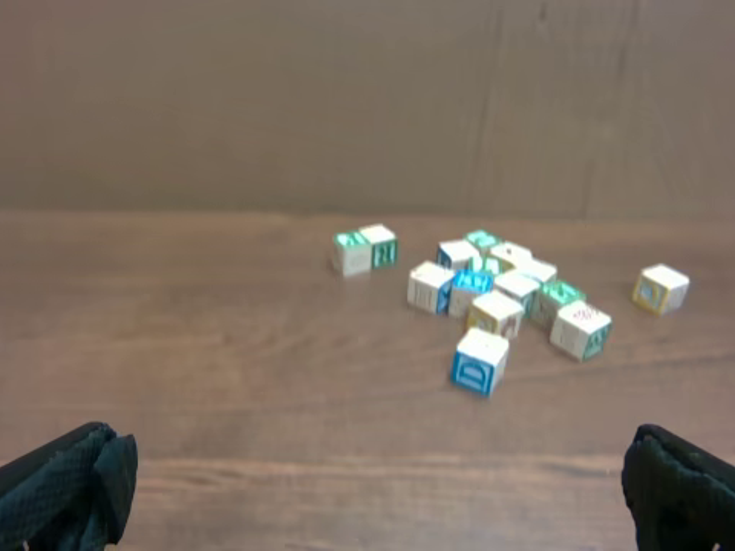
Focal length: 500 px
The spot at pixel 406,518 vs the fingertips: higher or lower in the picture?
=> Lower
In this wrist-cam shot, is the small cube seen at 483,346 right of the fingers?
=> Yes
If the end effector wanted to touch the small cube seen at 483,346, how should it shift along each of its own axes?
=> 8.6 cm right, 12.5 cm down and 22.1 cm forward
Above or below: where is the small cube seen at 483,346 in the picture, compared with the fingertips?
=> Above
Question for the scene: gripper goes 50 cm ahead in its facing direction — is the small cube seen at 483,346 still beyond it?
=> No
